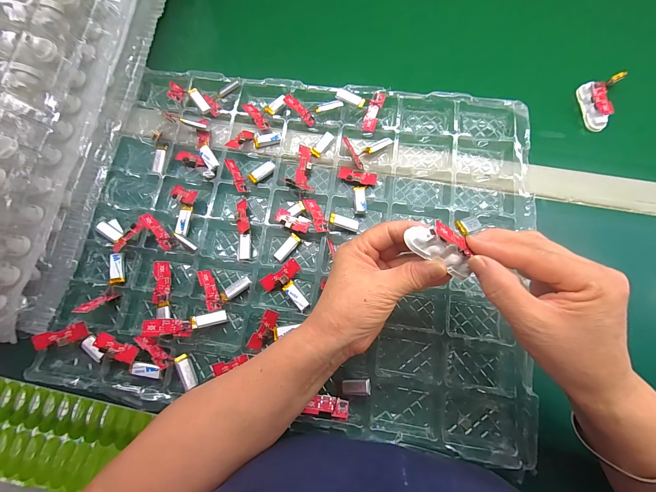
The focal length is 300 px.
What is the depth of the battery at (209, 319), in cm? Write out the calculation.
Endpoints: (191, 324), (227, 315)
True size ≈ 3.8 cm
Size in the image = sqrt((227 - 191)^2 + (324 - 315)^2) = 37 px
Distance from the camera = focal length * true size / size in the image = 300 * 3.8 / 37 = 30.8 cm
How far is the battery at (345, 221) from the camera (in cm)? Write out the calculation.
Endpoints: (329, 218), (359, 227)
True size ≈ 3.4 cm
Size in the image = sqrt((359 - 329)^2 + (227 - 218)^2) = 31 px
Distance from the camera = focal length * true size / size in the image = 300 * 3.4 / 31 = 32.9 cm
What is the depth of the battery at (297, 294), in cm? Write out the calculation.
Endpoints: (286, 283), (306, 308)
True size ≈ 3.3 cm
Size in the image = sqrt((306 - 286)^2 + (308 - 283)^2) = 32 px
Distance from the camera = focal length * true size / size in the image = 300 * 3.3 / 32 = 30.9 cm
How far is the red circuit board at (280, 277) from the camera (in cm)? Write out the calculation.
Endpoints: (263, 288), (298, 264)
True size ≈ 4.5 cm
Size in the image = sqrt((298 - 263)^2 + (288 - 264)^2) = 42 px
Distance from the camera = focal length * true size / size in the image = 300 * 4.5 / 42 = 32.1 cm
